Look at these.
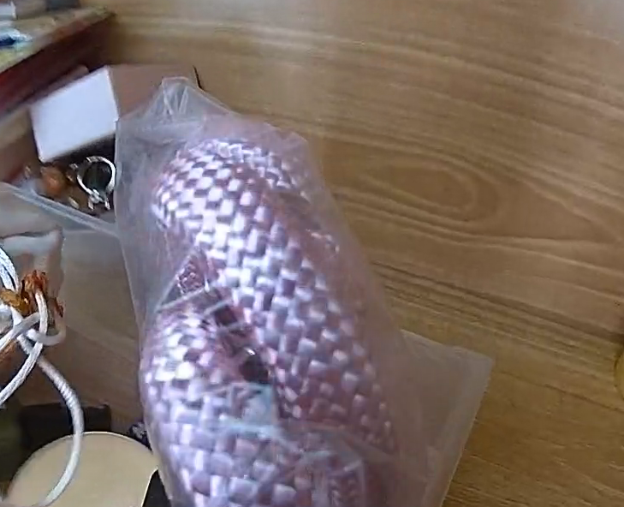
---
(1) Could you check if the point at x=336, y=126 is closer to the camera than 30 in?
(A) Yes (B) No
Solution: A
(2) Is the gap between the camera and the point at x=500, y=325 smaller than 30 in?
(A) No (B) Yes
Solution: B
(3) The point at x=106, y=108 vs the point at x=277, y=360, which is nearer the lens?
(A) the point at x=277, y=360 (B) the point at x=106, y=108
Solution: A
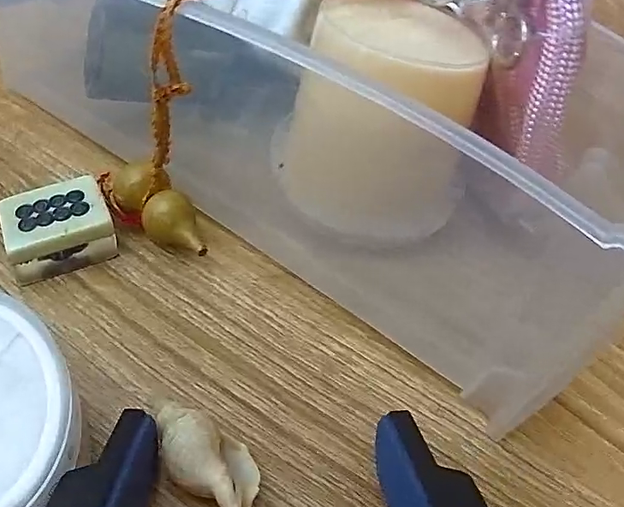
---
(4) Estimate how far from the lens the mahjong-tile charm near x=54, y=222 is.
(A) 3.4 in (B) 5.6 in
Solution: B
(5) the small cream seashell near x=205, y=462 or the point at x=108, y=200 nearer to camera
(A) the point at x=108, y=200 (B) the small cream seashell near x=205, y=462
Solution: B
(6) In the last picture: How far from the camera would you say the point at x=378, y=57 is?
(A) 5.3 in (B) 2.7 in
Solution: A
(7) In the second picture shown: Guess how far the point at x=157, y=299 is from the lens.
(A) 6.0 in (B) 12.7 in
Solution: A
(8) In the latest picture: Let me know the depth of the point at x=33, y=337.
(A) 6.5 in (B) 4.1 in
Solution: B
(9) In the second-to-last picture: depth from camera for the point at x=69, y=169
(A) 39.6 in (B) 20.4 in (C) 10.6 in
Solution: C
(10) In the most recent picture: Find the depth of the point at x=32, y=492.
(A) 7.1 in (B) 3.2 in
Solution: B
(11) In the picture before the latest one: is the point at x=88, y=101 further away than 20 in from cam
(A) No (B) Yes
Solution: A
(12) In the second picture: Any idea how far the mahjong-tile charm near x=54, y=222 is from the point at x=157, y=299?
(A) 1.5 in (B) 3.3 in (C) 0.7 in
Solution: A
